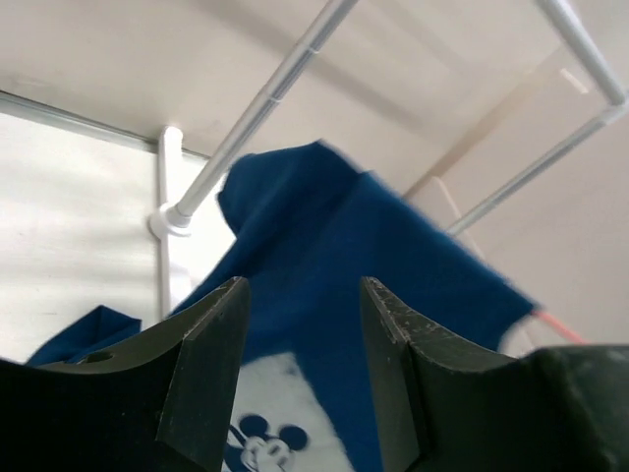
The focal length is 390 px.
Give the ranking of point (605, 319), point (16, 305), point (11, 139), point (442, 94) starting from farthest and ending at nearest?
1. point (442, 94)
2. point (605, 319)
3. point (11, 139)
4. point (16, 305)

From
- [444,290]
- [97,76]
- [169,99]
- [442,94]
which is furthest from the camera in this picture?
[442,94]

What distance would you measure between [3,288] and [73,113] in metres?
0.290

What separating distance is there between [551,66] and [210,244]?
75.6cm

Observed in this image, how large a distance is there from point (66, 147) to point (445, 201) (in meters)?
0.771

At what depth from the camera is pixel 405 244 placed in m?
0.215

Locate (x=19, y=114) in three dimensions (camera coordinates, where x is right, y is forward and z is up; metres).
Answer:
(-0.386, 0.493, 0.164)

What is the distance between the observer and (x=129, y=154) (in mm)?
570

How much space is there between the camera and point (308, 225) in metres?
0.235

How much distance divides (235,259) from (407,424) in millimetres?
192

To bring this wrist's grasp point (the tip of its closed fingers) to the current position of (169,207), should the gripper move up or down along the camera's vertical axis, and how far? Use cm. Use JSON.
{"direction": "up", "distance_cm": 6.2}

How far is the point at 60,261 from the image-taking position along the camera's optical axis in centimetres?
42.5

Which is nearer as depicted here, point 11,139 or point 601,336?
point 11,139

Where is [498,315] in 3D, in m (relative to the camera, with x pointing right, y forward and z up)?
(0.101, 0.212, -0.041)

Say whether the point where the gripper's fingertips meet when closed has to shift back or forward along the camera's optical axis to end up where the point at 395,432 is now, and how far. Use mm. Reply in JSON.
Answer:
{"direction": "back", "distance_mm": 66}

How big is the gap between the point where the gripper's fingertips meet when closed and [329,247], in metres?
0.077

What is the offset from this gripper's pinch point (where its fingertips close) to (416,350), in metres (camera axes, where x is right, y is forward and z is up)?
(0.026, -0.073, -0.005)

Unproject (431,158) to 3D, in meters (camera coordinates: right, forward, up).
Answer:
(0.274, 0.915, 0.197)

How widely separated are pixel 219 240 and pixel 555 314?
2.071 feet

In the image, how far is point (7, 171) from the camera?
442 millimetres

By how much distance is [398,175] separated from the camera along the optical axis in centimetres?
92.8

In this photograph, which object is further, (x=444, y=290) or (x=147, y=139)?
(x=147, y=139)

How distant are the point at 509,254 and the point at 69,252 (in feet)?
2.549

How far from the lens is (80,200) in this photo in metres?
0.479

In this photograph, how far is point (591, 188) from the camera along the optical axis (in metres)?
0.706

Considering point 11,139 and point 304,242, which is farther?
point 11,139

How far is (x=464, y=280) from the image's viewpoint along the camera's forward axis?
210 millimetres
